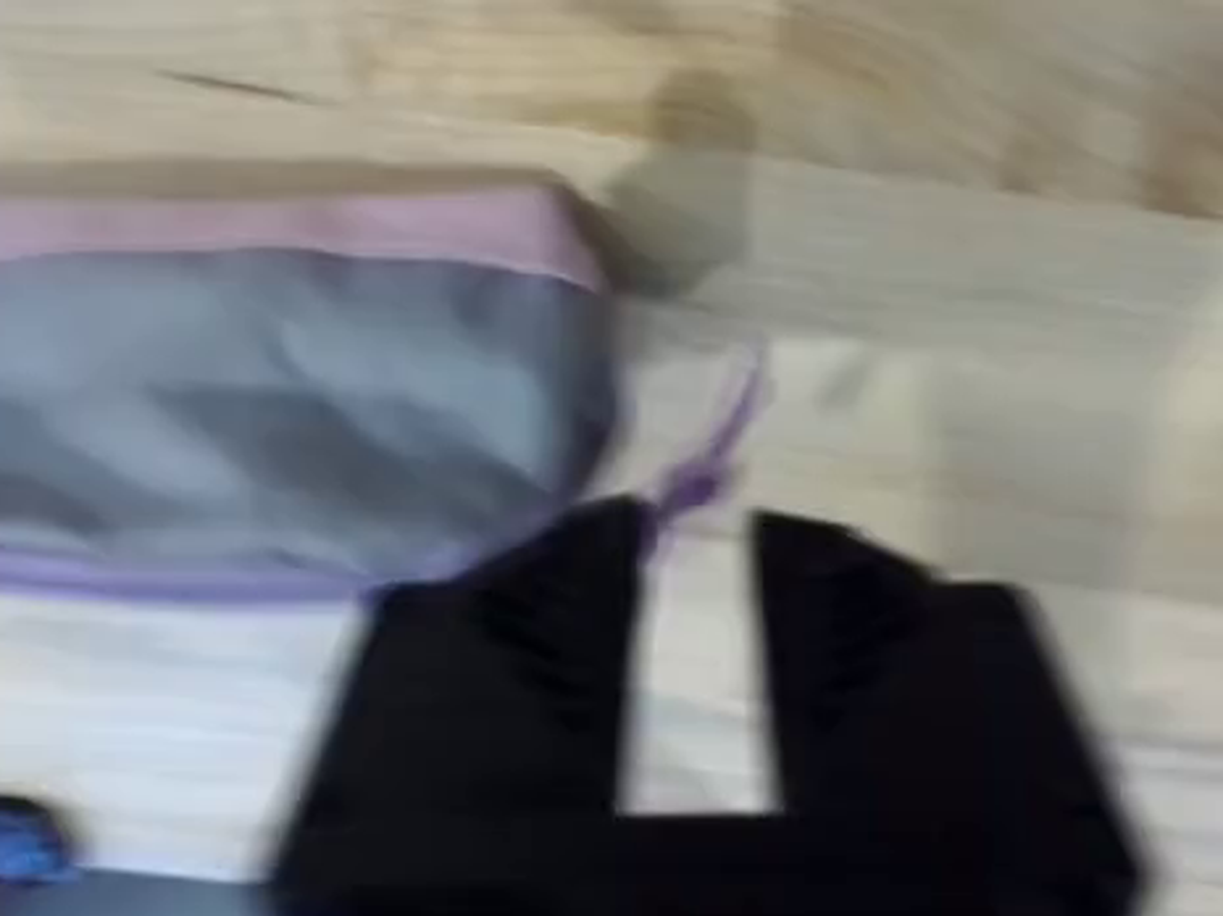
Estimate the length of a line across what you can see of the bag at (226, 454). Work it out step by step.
Physical size ≈ 9.5 cm
Opposite edges: (221, 202), (230, 599)
Apparent size = √((230 - 221)² + (599 - 202)²) = 397 px
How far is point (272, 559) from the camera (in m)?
0.203
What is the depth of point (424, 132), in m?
0.228
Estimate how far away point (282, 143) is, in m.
0.233
